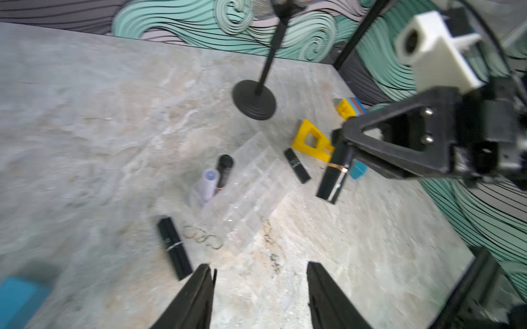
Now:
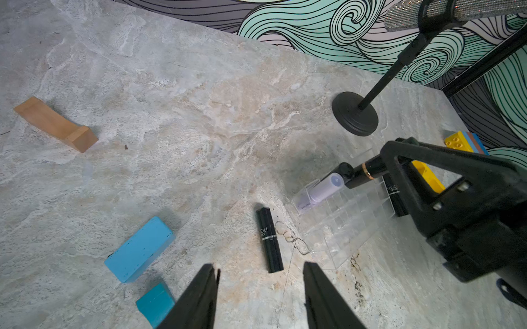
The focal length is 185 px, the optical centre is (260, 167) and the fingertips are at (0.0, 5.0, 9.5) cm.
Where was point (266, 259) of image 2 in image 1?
[175, 269]
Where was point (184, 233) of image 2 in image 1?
[66, 279]
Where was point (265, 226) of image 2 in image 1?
[167, 237]
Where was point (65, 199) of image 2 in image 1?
out of view
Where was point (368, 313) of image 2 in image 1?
[285, 277]
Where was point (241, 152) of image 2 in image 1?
[132, 167]
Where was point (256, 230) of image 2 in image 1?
[161, 244]
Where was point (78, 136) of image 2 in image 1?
out of view
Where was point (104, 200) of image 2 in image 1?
out of view
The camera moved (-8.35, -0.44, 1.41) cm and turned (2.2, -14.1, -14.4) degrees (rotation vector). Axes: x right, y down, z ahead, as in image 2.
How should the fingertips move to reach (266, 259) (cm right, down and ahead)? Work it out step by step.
Match in image 1: (175, 269)
Lens distortion: small
Without the rotation = (175, 269) rotated by (-2.2, 14.1, 14.4) degrees = (203, 251)
Parallax in x = 203 - 266 = -63 px
Pixels from centre = 203 - 260 = -57 px
Depth = (focal length * move right - pixels from centre * move ahead) / parallax = (185 * (-8.35) - (-57) * 1.41) / (-63) = (-1544.75 - (-80.37)) / (-63) = -1464.38 / (-63) = 23.2 cm
Right of the camera ~ 0.8 cm
Down from the camera ~ 10.8 cm
Offset = (right, down, depth) - fingertips = (0.8, 10.8, 23.2) - (0.0, 5.0, 9.5) = (0.8, 5.8, 13.7) cm
Between the fingers? no
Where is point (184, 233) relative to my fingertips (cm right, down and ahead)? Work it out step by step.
Match in image 1: (66, 279)
Lens distortion: small
Without the rotation = (66, 279) rotated by (-2.2, 14.1, 14.4) degrees = (124, 228)
Parallax in x = 124 - 184 = -60 px
Pixels from centre = 124 - 260 = -136 px
Depth = (focal length * move right - pixels from centre * move ahead) / parallax = (185 * (-8.35) - (-136) * 1.41) / (-60) = (-1544.75 - (-191.76)) / (-60) = -1352.99 / (-60) = 22.5 cm
Right of the camera ~ -9.2 cm
Down from the camera ~ 7.5 cm
Offset = (right, down, depth) - fingertips = (-9.2, 7.5, 22.5) - (0.0, 5.0, 9.5) = (-9.2, 2.5, 13.0) cm
Between the fingers? no
